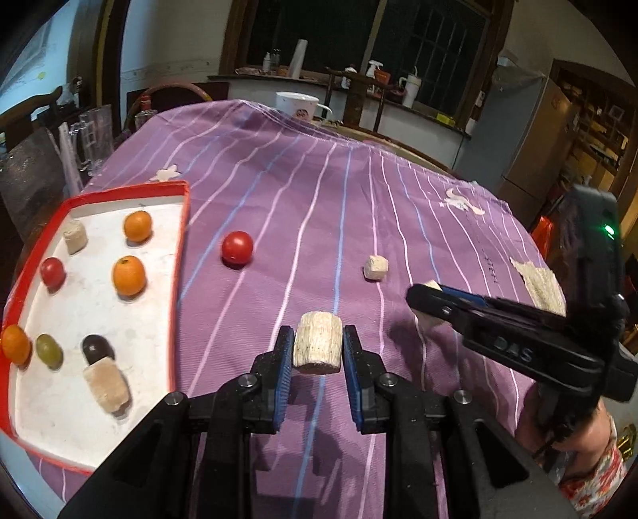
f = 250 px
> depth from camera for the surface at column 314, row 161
Approx. 16.7 in
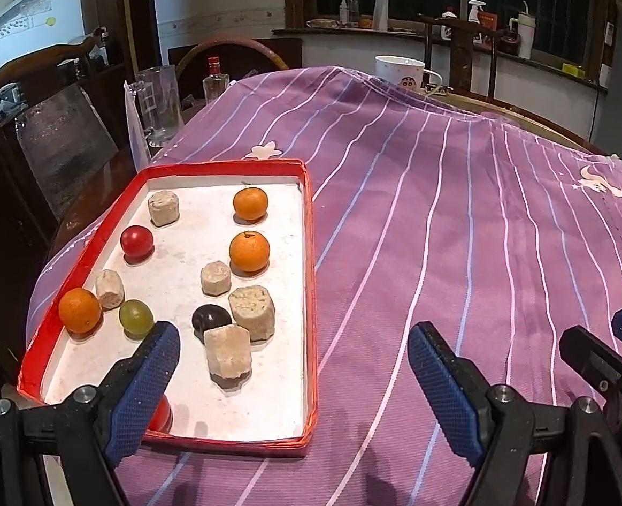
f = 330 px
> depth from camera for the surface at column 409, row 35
Approx. 51.9 in
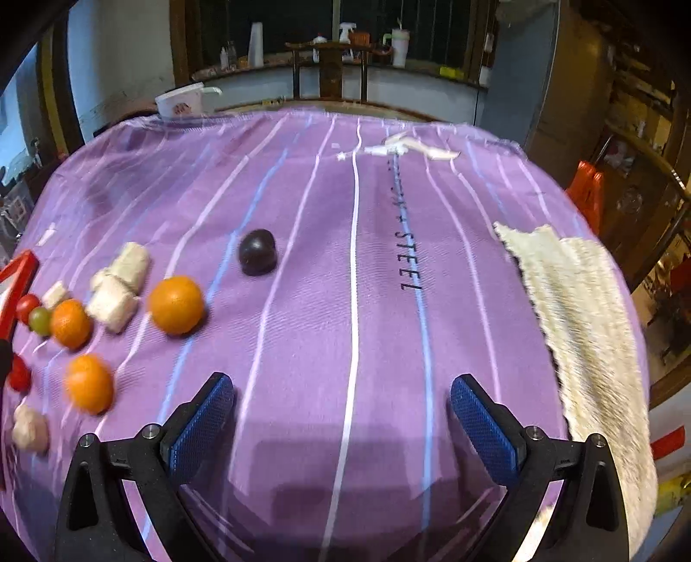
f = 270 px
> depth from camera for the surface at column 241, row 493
Approx. 3.4 in
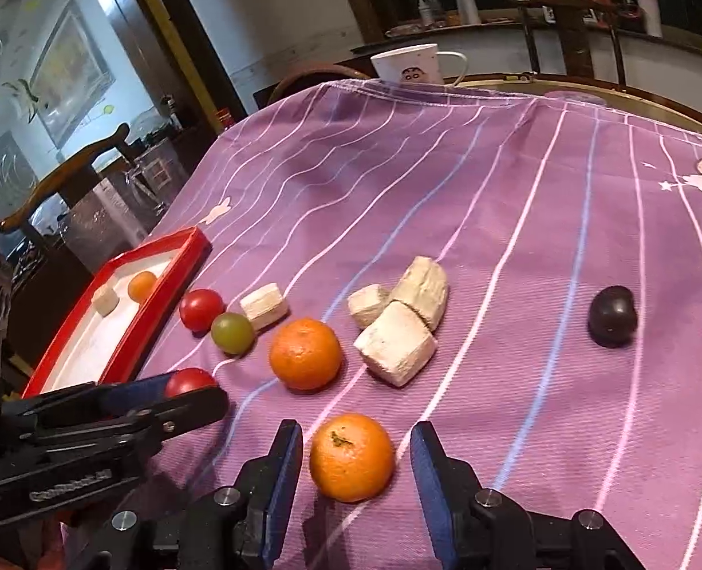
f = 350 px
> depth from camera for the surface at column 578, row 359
Approx. 5.3 in
